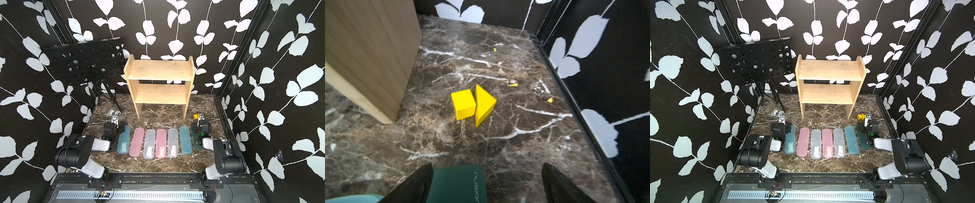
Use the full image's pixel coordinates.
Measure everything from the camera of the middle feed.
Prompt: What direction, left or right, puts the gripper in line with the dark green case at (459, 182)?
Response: The answer is left.

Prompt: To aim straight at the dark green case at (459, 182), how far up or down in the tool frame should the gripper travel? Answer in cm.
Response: 3.0 cm down relative to the gripper axis.

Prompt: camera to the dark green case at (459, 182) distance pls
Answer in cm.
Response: About 11.5 cm.

